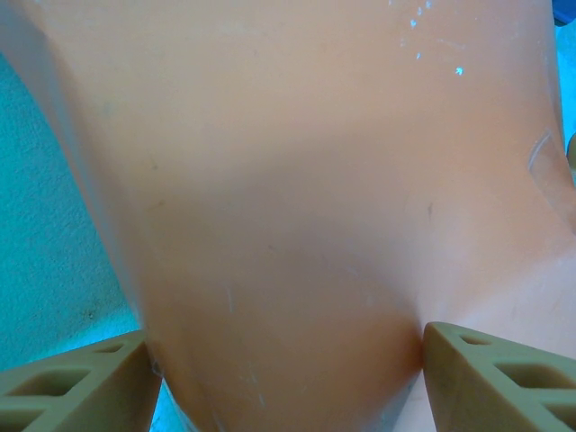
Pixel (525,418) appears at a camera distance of five centimetres.
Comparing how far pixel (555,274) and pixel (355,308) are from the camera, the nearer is pixel (355,308).
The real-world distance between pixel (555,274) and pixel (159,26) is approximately fifteen centimetres.
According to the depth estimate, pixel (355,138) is ten centimetres from the camera.
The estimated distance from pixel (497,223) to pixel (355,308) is six centimetres.
